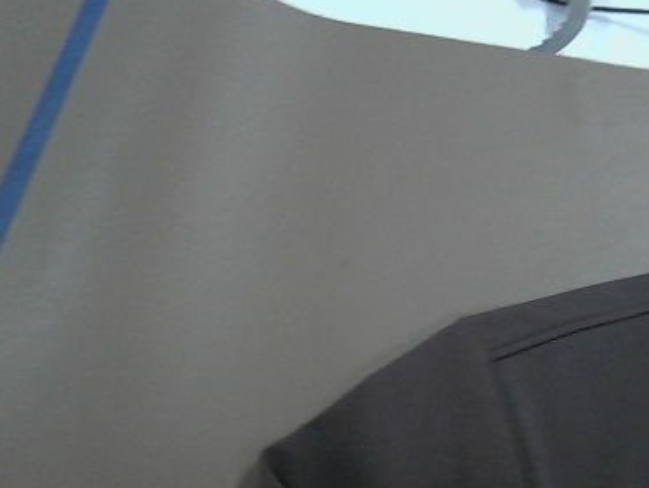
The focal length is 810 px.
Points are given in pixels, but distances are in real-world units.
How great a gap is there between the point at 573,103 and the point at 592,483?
0.16m

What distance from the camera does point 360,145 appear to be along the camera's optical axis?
31.3 cm

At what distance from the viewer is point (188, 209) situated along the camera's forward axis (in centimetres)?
29.4

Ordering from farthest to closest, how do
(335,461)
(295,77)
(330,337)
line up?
(295,77)
(330,337)
(335,461)

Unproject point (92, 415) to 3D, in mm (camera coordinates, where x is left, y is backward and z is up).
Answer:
(71, -251, -53)

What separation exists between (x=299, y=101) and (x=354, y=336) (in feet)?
0.34

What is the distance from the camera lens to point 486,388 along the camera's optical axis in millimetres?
259

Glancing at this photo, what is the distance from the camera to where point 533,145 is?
1.037 feet

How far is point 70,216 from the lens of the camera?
0.954 ft

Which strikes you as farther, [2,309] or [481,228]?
[481,228]

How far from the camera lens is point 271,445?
24.8 centimetres

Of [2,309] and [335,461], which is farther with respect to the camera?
[2,309]

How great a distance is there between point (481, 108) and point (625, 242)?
0.259ft

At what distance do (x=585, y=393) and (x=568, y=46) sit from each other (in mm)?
295

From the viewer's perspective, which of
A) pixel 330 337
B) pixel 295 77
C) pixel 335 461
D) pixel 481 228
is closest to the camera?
pixel 335 461

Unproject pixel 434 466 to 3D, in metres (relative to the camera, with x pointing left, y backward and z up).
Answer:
(-0.034, -0.245, -0.069)

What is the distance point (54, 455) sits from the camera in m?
0.24

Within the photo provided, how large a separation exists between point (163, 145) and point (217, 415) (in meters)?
0.11

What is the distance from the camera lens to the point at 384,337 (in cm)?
27.0

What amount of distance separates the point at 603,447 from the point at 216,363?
127 millimetres

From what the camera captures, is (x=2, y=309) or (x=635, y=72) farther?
(x=635, y=72)

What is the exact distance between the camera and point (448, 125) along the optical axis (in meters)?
0.32

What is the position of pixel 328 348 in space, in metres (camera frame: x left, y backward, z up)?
(-0.001, -0.266, -0.035)
